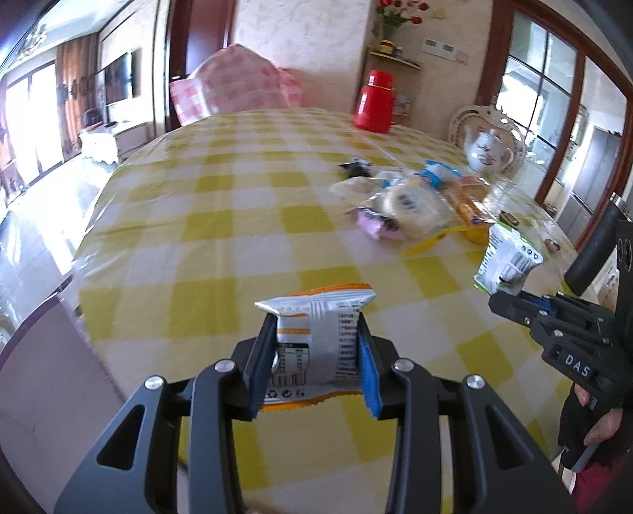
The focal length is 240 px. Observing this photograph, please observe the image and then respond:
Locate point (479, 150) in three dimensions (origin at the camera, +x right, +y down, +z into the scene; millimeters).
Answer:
(543, -362, 612)

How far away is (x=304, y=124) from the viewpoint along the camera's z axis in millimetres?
698

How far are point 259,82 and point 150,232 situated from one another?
4.148ft

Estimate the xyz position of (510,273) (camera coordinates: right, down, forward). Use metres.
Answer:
(0.147, 0.010, 0.140)

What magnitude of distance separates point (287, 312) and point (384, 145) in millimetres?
668

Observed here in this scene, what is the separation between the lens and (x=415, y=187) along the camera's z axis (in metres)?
0.276

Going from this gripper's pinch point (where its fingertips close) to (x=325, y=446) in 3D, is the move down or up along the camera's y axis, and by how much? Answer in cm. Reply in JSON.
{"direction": "down", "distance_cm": 7.9}

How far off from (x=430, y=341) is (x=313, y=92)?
156.6 centimetres

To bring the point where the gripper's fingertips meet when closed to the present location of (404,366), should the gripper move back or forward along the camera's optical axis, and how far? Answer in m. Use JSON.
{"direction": "back", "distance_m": 0.057}

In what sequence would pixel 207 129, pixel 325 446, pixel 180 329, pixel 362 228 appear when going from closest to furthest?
pixel 325 446
pixel 180 329
pixel 362 228
pixel 207 129

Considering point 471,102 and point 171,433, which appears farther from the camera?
point 471,102

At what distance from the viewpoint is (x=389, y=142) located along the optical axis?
674 millimetres

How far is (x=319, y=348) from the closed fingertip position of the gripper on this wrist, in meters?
0.035

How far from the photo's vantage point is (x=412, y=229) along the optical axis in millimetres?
255

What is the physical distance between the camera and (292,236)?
26.0cm

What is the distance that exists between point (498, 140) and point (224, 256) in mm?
876

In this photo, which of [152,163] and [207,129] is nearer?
[152,163]

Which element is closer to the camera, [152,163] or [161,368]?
[161,368]

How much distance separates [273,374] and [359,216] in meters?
0.226

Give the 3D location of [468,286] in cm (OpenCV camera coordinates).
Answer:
(17.4, 3.0, 23.7)

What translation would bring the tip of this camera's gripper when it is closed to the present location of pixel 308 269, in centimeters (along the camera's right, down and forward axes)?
(-0.6, -2.6, 9.5)

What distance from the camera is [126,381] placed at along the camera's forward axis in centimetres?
11.9

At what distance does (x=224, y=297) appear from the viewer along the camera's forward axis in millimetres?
189

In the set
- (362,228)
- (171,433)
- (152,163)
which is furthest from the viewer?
(152,163)

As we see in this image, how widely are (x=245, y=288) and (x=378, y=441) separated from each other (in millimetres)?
157

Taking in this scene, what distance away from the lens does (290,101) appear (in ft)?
4.162

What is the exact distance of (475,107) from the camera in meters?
1.089
